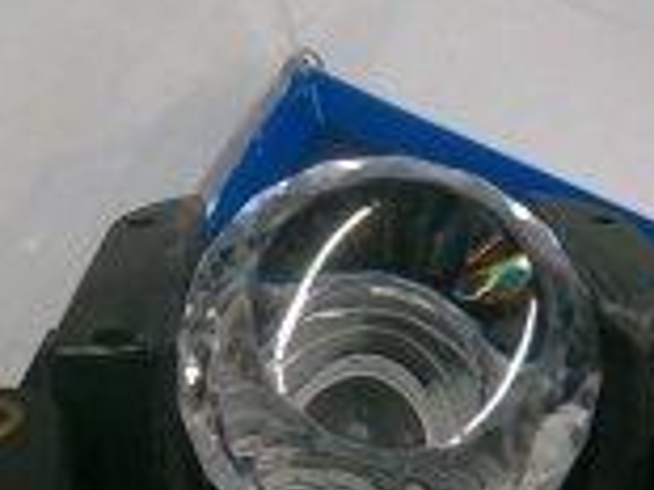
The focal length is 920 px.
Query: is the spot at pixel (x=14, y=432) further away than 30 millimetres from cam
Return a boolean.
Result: true
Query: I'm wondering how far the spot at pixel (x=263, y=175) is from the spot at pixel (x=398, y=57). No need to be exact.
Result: around 51 millimetres
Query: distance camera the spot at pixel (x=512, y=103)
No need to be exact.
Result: around 186 millimetres
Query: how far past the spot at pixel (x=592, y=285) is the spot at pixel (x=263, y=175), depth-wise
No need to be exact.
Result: around 69 millimetres
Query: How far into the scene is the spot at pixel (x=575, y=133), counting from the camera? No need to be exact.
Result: around 184 millimetres
